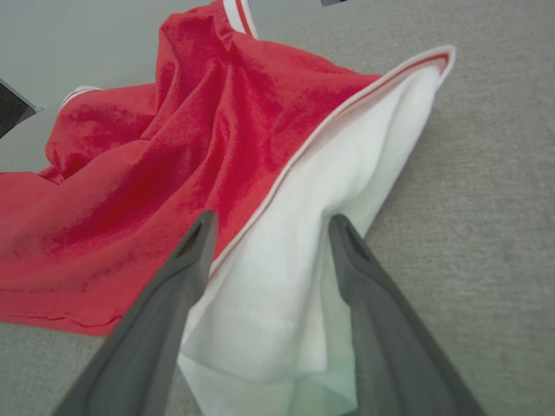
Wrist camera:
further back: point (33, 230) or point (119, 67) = point (119, 67)
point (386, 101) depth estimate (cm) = 11
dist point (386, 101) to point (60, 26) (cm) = 88
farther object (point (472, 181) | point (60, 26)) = point (60, 26)
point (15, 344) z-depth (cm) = 18
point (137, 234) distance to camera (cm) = 14
